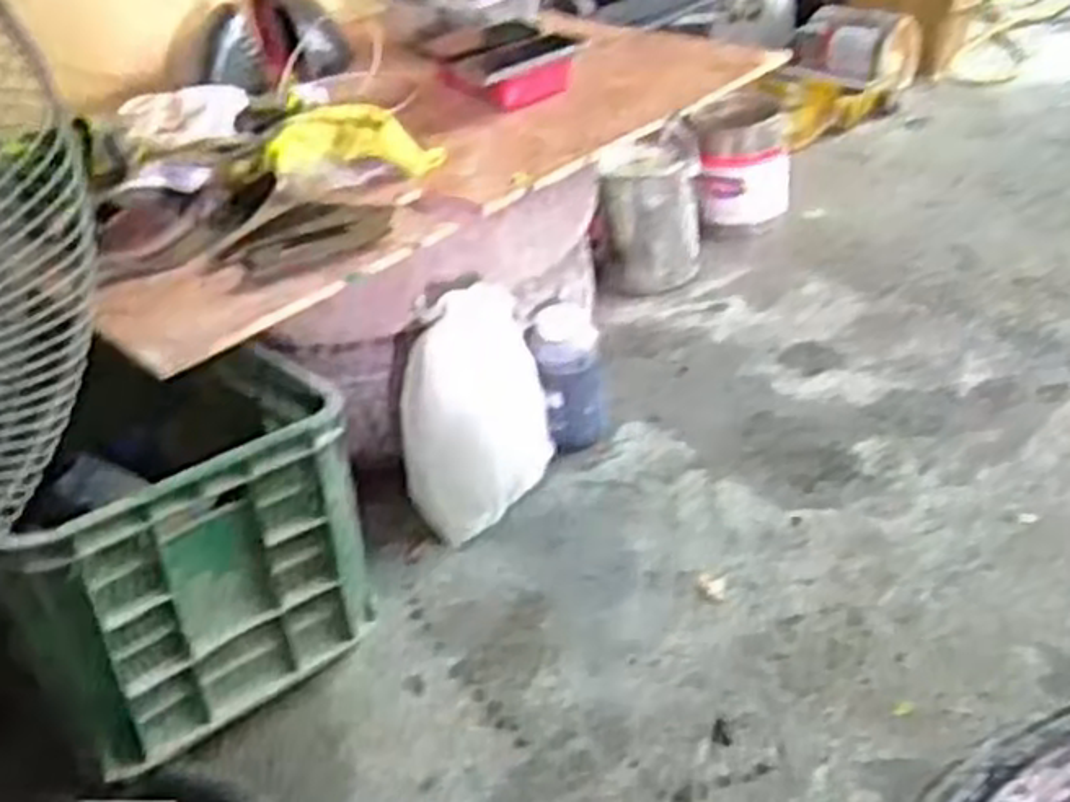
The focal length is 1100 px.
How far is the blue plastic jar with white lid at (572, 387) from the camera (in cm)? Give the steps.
Endpoints: (552, 302), (590, 446)
True span ≈ 20.1 cm
Span in the image = √((590 - 552)² + (446 - 302)²) = 149 px
Depth = focal length × true span / span in the image = 1100 × 20.1 / 149 = 148.4 cm
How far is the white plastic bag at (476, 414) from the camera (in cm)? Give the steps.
Endpoints: (446, 291), (492, 525)
True span ≈ 29.9 cm
Span in the image = √((492 - 446)² + (525 - 291)²) = 238 px
Depth = focal length × true span / span in the image = 1100 × 29.9 / 238 = 138.2 cm
